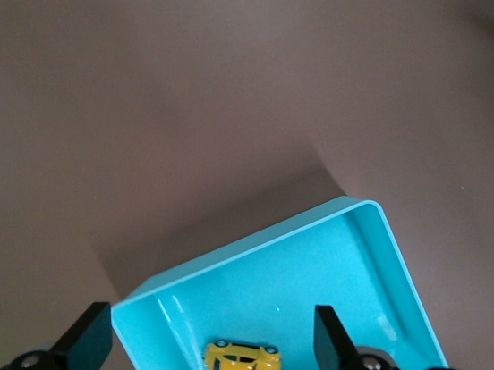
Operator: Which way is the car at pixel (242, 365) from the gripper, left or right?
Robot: right
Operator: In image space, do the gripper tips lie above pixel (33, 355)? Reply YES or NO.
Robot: YES
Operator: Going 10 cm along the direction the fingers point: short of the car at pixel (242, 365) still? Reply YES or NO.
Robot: YES
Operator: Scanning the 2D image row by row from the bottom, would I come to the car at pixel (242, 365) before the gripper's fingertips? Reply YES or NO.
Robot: YES
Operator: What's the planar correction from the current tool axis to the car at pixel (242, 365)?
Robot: right by 1.9 cm, then down by 20.8 cm
